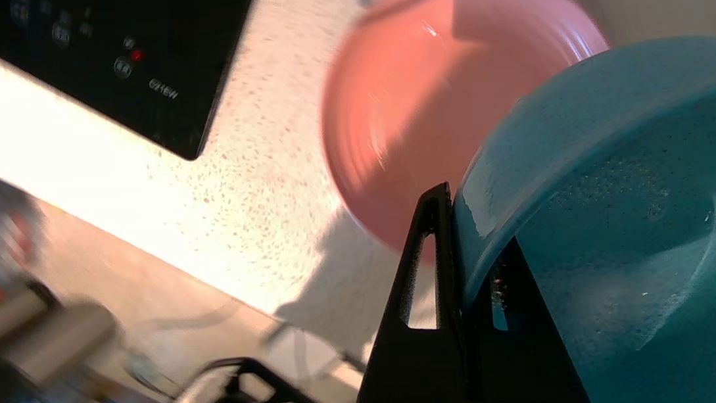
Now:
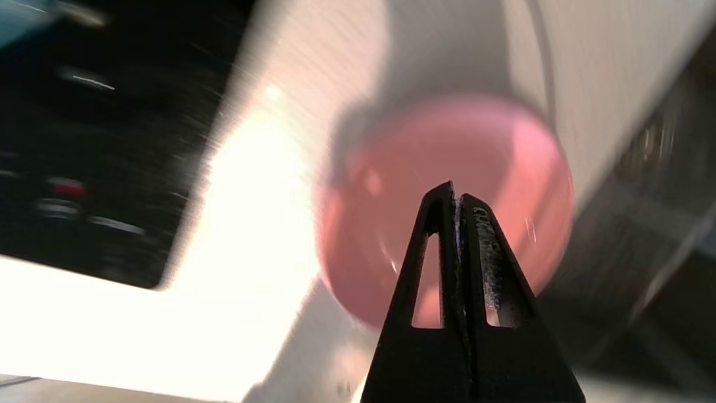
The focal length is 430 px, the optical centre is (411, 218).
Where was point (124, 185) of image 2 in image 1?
[177, 54]
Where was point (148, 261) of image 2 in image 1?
[188, 131]
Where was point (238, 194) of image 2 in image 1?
[268, 78]
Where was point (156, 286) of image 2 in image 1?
[193, 159]
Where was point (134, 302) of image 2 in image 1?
[175, 171]
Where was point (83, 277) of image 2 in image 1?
[141, 137]
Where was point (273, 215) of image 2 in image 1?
[297, 106]
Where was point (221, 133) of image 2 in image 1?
[258, 14]
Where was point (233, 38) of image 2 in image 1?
out of view
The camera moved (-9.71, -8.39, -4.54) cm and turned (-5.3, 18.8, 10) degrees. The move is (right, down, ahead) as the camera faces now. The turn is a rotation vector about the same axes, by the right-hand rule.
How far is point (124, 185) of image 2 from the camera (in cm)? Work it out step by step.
Match in image 1: (177, 54)
Lens distortion: small
With the camera's turn undone = (177, 54) rotated by (5.3, -18.8, -10) degrees = (-118, 20)
Parallax in x = -118 - 124 = -242 px
Pixels from centre = -118 - 411 = -529 px
Depth = (focal length * move right - pixels from centre * move ahead) / parallax = (430 * (-9.71) - (-529) * (-4.54)) / (-242) = (-4175.3 - 2401.66) / (-242) = -6576.96 / (-242) = 27.2 cm
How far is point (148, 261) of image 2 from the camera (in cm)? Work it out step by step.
Match in image 1: (188, 131)
Lens distortion: small
With the camera's turn undone = (188, 131) rotated by (5.3, -18.8, -10) degrees = (-68, 125)
Parallax in x = -68 - 148 = -216 px
Pixels from centre = -68 - 411 = -479 px
Depth = (focal length * move right - pixels from centre * move ahead) / parallax = (430 * (-9.71) - (-479) * (-4.54)) / (-216) = (-4175.3 - 2174.66) / (-216) = -6349.96 / (-216) = 29.4 cm
